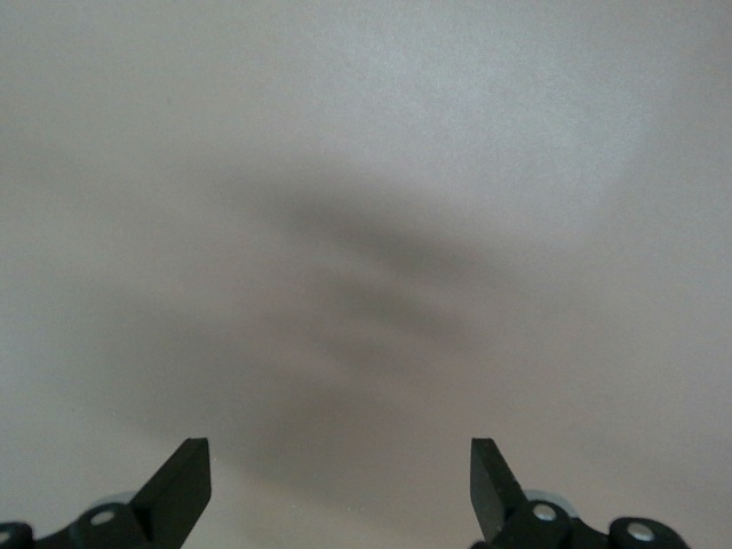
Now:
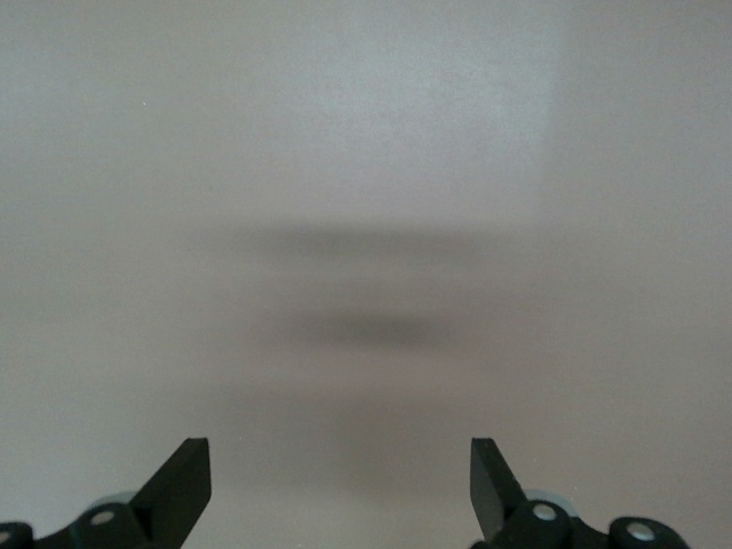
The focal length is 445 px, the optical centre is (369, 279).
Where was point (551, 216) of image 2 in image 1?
[576, 292]
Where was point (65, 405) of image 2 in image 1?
out of view
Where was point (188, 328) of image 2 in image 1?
[88, 265]
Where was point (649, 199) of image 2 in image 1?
[698, 314]
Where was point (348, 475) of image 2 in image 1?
[228, 497]
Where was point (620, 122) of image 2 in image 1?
[705, 210]
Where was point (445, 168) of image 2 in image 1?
[472, 186]
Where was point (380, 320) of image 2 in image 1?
[326, 339]
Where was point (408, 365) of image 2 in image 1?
[342, 402]
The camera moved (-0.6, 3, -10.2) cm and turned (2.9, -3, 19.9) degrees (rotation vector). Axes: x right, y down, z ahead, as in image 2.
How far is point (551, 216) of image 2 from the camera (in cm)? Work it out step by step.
Same point in image 1: (576, 292)
Lens distortion: small
Without the rotation = (576, 292) rotated by (-2.9, 3, -19.9) degrees = (600, 238)
Shift in x = 600 - 551 = 49 px
Pixels from centre = 600 - 369 = 231 px
Depth = (focal length * move right - pixels from centre * move ahead) / shift = (445 * (-0.6) - 231 * (-10.2)) / 49 = (-267 - (-2356.2)) / 49 = 2089.2 / 49 = 42.6 cm
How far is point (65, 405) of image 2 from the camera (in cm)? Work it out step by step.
Same point in image 1: out of view, so can't triangulate
Depth by eye ~ 51.6 cm
